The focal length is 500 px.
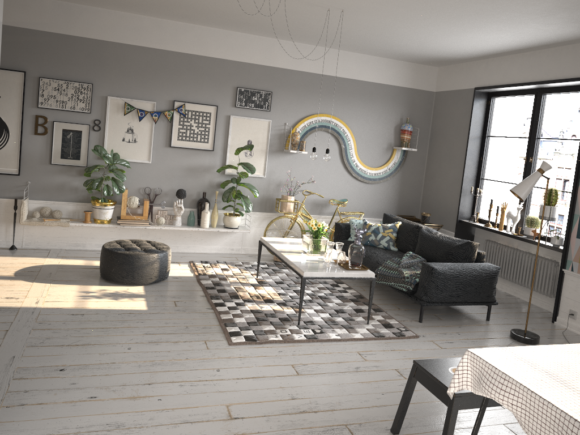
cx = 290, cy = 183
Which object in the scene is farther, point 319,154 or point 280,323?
point 319,154

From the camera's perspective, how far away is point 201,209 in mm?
6608

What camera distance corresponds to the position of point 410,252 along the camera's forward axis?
5631mm

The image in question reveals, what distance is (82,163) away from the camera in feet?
20.4

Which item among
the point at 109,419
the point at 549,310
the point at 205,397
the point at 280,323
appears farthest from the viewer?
the point at 549,310

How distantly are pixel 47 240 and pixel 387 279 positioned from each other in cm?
415

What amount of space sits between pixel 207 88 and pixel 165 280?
2611 millimetres

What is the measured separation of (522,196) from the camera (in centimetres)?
461

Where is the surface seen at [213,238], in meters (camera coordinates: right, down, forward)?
(-1.05, 0.75, 6.89)

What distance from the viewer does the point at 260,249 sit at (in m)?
5.76

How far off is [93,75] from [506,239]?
5.64m

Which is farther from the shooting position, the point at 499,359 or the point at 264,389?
the point at 264,389

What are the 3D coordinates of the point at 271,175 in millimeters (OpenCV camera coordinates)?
(-259, -112, 7056)

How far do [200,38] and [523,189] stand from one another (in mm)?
4292

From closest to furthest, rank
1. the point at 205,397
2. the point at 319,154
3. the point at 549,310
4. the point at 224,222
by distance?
the point at 205,397, the point at 549,310, the point at 224,222, the point at 319,154

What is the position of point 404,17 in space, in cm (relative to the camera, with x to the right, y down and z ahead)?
(116, -168, 506)

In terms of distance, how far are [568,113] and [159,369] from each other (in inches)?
1817

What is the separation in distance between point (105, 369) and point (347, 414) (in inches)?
63.7

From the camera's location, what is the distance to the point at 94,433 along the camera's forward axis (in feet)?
8.70

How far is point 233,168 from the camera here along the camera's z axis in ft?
21.9

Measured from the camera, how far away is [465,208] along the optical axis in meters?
7.00

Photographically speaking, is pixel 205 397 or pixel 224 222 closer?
pixel 205 397

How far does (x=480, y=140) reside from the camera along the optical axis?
694cm
